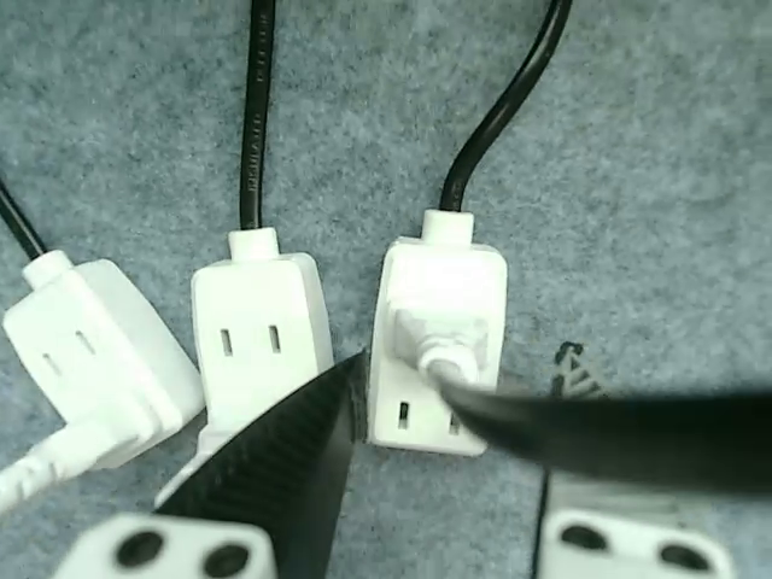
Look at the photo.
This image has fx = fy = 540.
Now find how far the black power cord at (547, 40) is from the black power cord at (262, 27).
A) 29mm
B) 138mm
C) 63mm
C
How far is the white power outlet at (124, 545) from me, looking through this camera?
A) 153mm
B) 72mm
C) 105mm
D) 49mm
B
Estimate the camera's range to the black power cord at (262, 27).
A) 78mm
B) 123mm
B
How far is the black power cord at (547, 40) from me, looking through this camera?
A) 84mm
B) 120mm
B
